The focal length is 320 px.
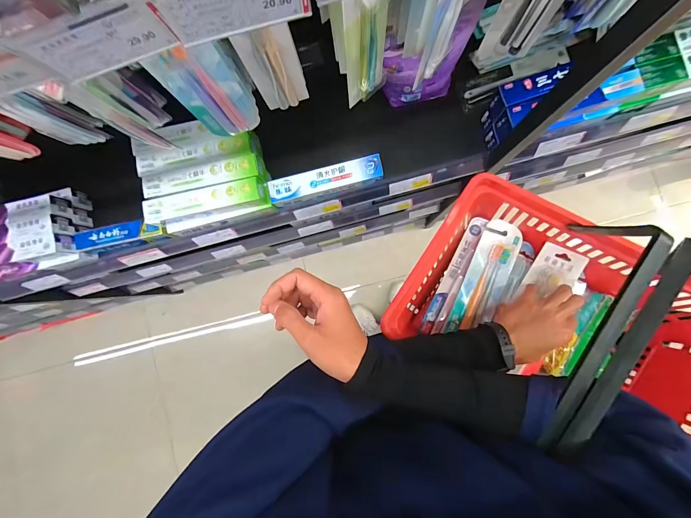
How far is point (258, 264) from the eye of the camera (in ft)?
4.246

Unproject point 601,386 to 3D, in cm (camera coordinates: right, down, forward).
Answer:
(24.0, 12.0, 29.8)

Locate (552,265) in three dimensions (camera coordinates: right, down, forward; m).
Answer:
(0.323, 0.010, 0.496)

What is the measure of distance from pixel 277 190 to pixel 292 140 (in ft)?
0.560

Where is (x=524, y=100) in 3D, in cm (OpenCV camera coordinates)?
(30.9, -27.4, 54.7)

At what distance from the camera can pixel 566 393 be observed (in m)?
0.302

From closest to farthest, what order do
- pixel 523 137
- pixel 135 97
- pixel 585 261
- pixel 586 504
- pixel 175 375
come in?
1. pixel 586 504
2. pixel 135 97
3. pixel 585 261
4. pixel 523 137
5. pixel 175 375

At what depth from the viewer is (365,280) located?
5.176 feet

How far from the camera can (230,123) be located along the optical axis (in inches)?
17.14

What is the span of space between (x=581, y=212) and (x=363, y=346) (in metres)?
1.667

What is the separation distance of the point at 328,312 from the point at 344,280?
1269 millimetres

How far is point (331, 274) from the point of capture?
154.7cm

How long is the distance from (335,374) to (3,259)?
762 mm

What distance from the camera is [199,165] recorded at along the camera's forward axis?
599 millimetres

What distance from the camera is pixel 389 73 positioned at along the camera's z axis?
0.597 meters

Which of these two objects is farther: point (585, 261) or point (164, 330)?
point (164, 330)

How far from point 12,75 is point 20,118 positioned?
0.202 metres

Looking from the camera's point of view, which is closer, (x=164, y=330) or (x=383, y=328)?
(x=383, y=328)

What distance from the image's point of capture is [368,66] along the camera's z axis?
39.3 centimetres

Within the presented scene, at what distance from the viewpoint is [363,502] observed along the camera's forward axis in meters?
0.236

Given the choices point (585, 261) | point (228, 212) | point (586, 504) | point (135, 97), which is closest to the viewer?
point (586, 504)

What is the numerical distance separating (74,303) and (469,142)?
1.630 m

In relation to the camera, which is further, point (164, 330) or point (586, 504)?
point (164, 330)
